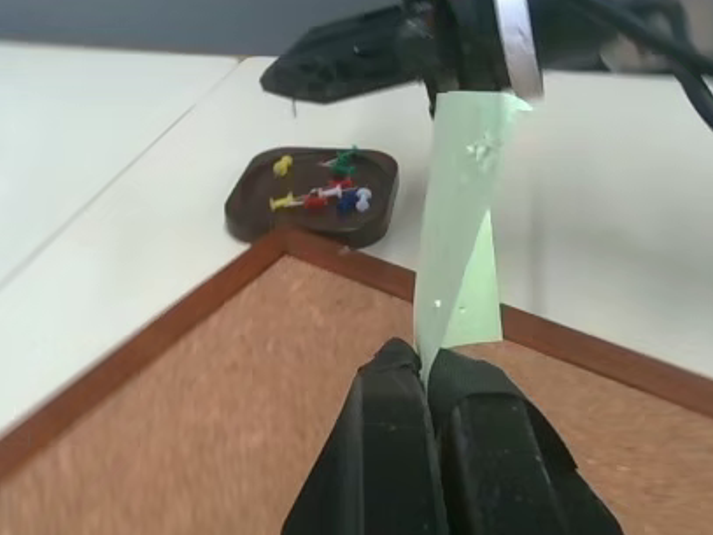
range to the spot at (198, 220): 0.357 m
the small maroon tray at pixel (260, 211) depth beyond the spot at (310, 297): 0.055 m
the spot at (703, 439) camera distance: 0.229 m
